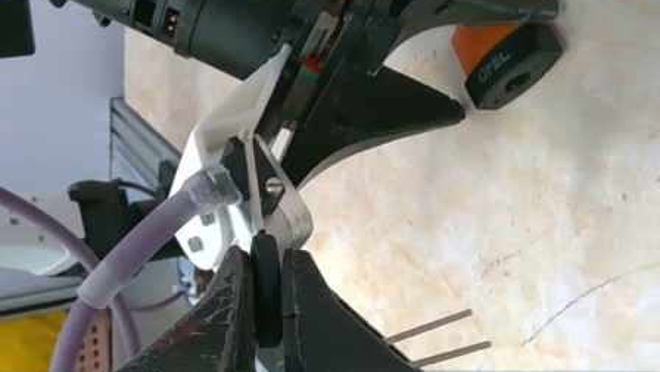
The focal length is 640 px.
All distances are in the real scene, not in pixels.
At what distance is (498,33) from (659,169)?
88mm

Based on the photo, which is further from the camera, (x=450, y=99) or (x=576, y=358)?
(x=450, y=99)

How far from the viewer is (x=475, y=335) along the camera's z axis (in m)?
0.357

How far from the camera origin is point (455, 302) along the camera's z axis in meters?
0.365

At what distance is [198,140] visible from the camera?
0.650ft

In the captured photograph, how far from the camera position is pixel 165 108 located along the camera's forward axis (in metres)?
0.705

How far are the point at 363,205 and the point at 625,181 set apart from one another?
184mm

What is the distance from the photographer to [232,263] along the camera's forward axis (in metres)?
0.127

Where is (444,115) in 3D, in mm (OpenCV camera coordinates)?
(57, -35, 321)

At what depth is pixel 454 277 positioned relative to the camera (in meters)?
0.364

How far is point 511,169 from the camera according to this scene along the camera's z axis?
0.320m

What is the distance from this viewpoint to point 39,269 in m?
0.527

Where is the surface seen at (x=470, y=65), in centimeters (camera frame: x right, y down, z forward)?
(6.6, -5.7, 30.5)

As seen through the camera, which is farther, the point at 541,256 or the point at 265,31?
the point at 541,256

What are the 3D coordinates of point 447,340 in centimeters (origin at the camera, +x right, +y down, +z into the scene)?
(6.7, 9.0, 37.6)

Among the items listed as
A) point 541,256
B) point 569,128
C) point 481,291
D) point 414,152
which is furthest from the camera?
point 414,152

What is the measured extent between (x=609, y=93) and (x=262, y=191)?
0.534 ft

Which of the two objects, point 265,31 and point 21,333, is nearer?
point 265,31

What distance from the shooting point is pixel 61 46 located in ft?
2.628

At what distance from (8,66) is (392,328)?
24.47 inches

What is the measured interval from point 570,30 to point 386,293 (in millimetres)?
204

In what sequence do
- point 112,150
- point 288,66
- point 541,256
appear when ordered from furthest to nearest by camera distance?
point 112,150 > point 541,256 > point 288,66

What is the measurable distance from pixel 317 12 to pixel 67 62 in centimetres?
69.1
